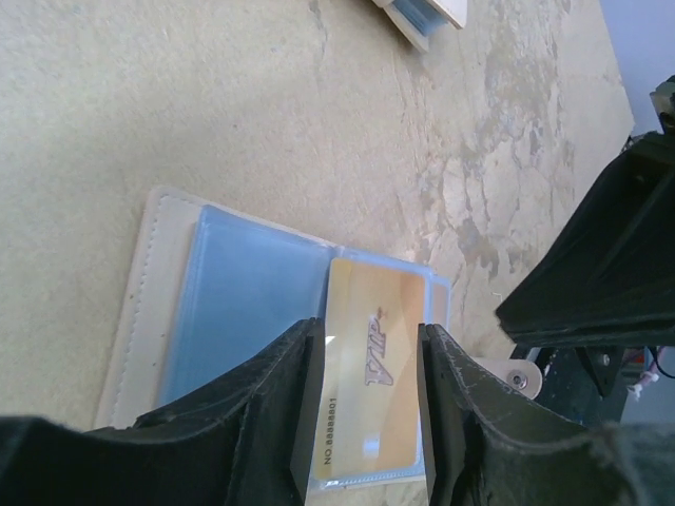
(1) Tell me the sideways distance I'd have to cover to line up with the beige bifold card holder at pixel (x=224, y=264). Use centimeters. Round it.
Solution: 5 centimeters left.
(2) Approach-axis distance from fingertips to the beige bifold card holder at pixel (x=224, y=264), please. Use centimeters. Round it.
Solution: Approx. 3 centimeters.
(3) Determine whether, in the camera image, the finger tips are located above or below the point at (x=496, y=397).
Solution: Above.
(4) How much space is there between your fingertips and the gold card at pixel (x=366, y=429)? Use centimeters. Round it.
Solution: Approx. 6 centimeters.
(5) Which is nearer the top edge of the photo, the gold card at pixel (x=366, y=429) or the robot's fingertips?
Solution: The robot's fingertips.
